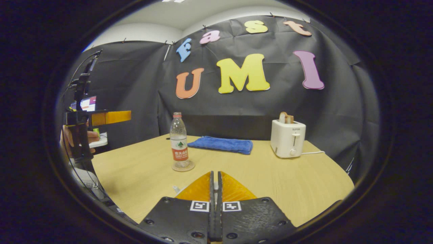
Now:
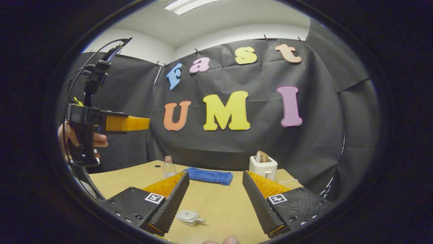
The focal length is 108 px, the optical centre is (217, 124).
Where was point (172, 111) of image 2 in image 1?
[184, 80]
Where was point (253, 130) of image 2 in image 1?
[273, 91]
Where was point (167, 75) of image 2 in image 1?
[177, 50]
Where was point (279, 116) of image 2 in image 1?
[299, 77]
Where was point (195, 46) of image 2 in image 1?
[202, 24]
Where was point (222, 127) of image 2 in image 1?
[239, 89]
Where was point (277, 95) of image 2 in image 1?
[294, 58]
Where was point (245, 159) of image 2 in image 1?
[265, 125]
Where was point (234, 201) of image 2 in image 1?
[258, 171]
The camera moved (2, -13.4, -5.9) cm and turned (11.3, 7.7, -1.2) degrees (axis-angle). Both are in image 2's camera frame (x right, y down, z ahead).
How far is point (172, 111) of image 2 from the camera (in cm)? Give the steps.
In image 1: (184, 80)
Lens distortion: too large to triangulate
Depth ~ 90.9 cm
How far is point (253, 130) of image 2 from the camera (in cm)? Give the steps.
In image 1: (273, 91)
Lens distortion: too large to triangulate
Depth ~ 65.1 cm
